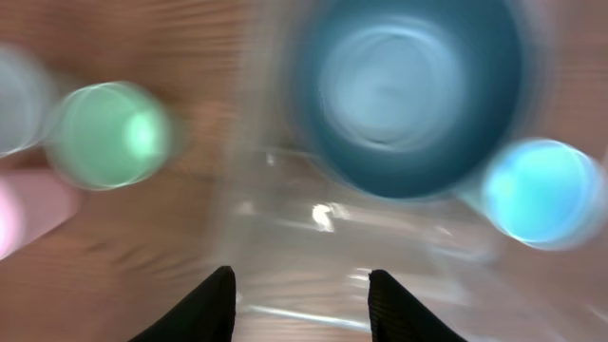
- What's the approach-axis offset to the green cup at pixel x=108, y=148 from the fingertips?
- 0.182 m.
- What depth would a depth sensor at the camera report for the large blue bowl at pixel x=412, y=66?
- 0.281 m.
- Work out how far left or right the green cup at pixel x=108, y=148 is from the claw.
- 0.174 m to the left.
